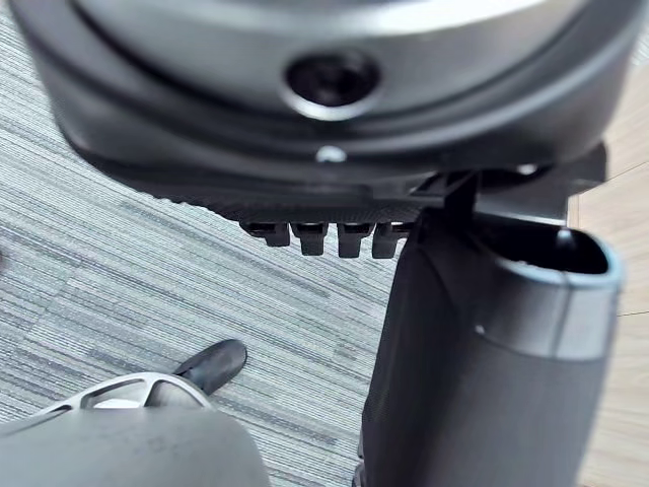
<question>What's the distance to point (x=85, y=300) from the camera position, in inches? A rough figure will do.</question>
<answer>Seen from the camera, point (x=85, y=300) lies at a depth of 19 in.</answer>
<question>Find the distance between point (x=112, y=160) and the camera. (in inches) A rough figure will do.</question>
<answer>The camera is separated from point (x=112, y=160) by 2 in.</answer>
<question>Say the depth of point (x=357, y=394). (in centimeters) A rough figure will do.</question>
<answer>Looking through the camera, point (x=357, y=394) is about 58 cm away.</answer>
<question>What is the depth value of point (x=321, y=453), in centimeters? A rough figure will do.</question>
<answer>The camera sees point (x=321, y=453) at a depth of 54 cm.</answer>
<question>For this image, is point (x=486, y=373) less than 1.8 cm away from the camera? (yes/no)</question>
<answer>no</answer>
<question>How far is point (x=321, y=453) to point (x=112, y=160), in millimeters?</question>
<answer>A string stretched from point (x=321, y=453) to point (x=112, y=160) would measure 602 mm.</answer>
